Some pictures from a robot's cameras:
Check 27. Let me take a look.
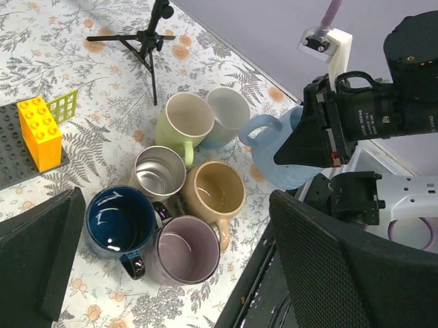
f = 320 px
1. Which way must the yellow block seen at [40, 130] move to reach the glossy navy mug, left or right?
Right
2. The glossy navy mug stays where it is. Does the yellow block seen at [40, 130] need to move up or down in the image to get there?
Down
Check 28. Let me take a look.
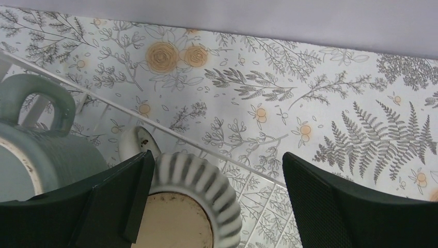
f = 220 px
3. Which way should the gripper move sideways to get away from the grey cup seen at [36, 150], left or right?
Right
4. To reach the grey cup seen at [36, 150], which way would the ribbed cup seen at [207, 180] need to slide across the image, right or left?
Left
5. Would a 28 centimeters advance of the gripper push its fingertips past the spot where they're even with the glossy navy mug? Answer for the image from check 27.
Yes
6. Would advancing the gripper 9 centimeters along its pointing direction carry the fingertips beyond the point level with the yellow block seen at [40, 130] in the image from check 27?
No
